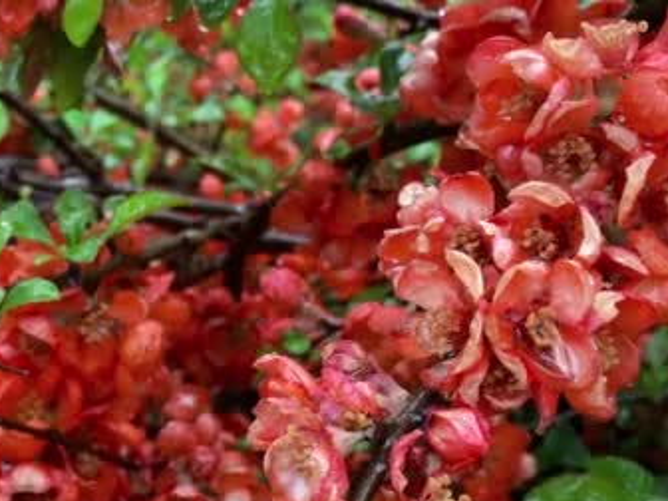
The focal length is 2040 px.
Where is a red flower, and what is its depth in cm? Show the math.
Location: (549, 327)
Endpoints: (543, 263), (553, 414)
Size in the image = sqrt((553 - 543)**2 + (414 - 263)**2) = 151 px
Actual size ~ 3.4 cm
Distance = focal length * actual size / size in the image = 2040 * 3.4 / 151 = 45.9 cm
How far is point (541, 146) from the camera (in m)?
0.496
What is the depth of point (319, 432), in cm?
46.4
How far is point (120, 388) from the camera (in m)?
0.589
